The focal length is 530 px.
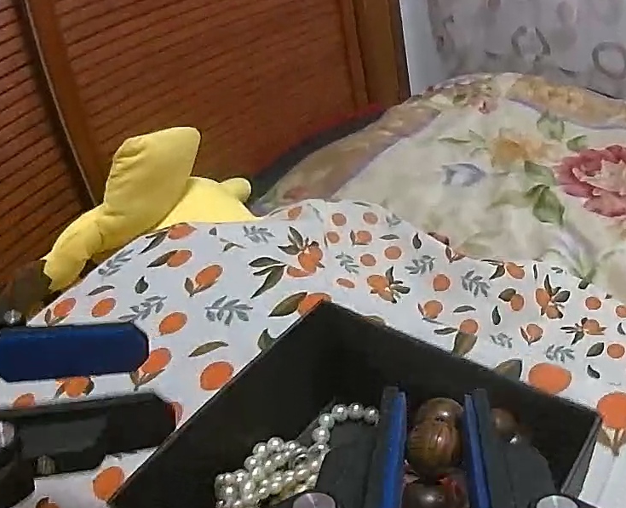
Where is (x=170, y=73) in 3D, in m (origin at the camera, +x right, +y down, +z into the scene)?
(-0.272, -0.325, 0.900)

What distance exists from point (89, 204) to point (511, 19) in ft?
5.581

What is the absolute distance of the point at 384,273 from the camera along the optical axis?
0.633m

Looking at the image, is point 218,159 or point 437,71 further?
point 437,71

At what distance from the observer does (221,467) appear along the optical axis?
20.8cm

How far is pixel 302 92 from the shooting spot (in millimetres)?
1156

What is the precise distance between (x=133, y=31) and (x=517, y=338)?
30.65 inches

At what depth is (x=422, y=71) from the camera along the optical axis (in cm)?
223.5

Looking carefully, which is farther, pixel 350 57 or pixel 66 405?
pixel 350 57

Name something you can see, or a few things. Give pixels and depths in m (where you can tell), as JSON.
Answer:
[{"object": "black box", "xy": [344, 334], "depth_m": 0.226}, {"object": "brown wooden bead bracelet", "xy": [433, 470]}, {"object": "yellow plush toy", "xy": [140, 198], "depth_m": 0.592}, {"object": "pearl necklace", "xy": [267, 475]}]

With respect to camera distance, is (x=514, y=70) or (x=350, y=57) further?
(x=514, y=70)

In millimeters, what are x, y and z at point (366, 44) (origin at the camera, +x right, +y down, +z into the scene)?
(118, -536, 1267)

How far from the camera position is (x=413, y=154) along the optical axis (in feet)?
3.282

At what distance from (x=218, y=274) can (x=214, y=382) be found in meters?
0.104

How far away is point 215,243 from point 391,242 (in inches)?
12.25

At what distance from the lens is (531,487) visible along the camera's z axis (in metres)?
0.080

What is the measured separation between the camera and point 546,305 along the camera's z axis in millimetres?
607

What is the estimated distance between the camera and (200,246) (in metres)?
0.416
